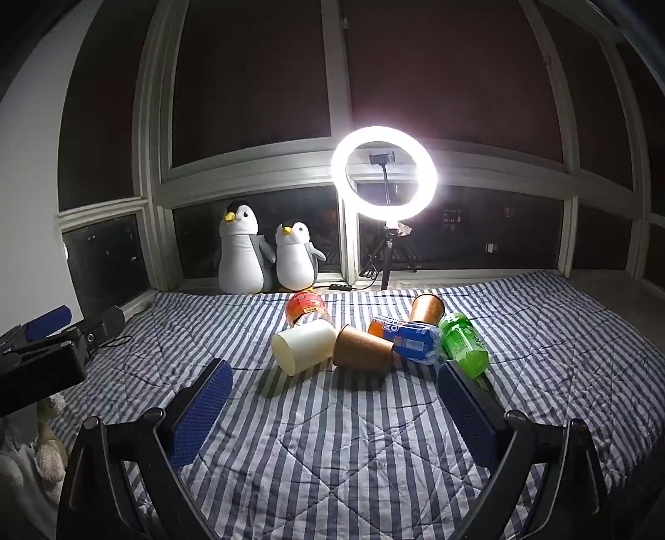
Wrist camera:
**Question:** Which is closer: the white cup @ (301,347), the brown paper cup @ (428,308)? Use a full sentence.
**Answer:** Between the white cup @ (301,347) and the brown paper cup @ (428,308), the one closer to the camera is the white cup.

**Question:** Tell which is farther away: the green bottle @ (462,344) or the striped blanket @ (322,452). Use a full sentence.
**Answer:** Of the green bottle @ (462,344) and the striped blanket @ (322,452), the one sitting further away is the green bottle.

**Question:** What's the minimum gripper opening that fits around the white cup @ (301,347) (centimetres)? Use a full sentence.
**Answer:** The physical width of the white cup @ (301,347) comes out to 7.1 centimetres.

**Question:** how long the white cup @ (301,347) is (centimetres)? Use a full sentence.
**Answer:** The longest measurement of the white cup @ (301,347) is around 11.4 centimetres.

